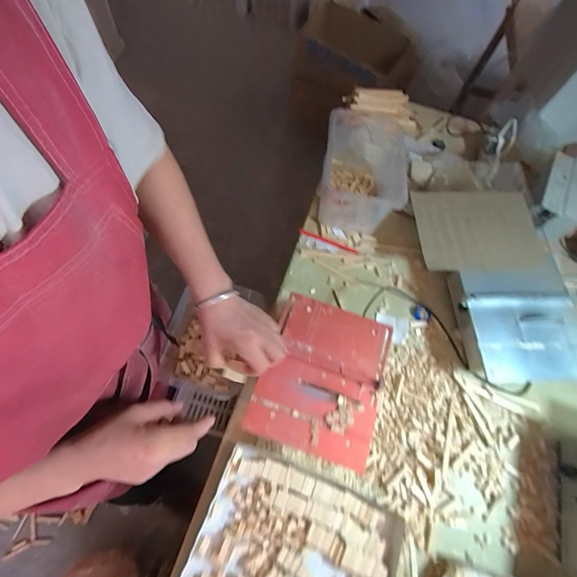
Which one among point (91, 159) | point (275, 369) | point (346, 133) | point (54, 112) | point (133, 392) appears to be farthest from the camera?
point (346, 133)

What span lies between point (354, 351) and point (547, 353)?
381 millimetres

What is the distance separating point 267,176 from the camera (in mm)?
1694

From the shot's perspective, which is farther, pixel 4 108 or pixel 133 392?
pixel 133 392

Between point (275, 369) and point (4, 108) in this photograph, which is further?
point (275, 369)

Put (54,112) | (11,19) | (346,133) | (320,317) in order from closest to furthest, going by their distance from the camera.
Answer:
(11,19), (54,112), (320,317), (346,133)

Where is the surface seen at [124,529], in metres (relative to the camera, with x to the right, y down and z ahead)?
(-0.543, 0.798, 1.027)

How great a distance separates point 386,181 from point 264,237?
96.8 centimetres

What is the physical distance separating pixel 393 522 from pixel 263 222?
1430 mm

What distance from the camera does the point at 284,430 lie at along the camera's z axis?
47.3cm

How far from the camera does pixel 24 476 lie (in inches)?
11.71

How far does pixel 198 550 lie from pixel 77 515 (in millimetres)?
836

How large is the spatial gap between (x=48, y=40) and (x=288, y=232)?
145.1 centimetres

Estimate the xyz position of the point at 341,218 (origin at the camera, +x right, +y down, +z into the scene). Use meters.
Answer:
(0.132, -0.175, 0.775)

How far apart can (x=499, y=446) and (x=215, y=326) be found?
59.6 cm

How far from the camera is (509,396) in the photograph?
64.1 cm

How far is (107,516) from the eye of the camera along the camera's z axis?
40.86 inches

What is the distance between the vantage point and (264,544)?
0.488m

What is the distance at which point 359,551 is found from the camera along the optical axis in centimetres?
49.0

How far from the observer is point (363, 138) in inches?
32.75

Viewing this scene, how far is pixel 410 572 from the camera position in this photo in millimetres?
513

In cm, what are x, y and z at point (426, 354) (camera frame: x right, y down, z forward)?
(29.5, 14.1, 66.3)

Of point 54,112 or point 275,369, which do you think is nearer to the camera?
point 54,112
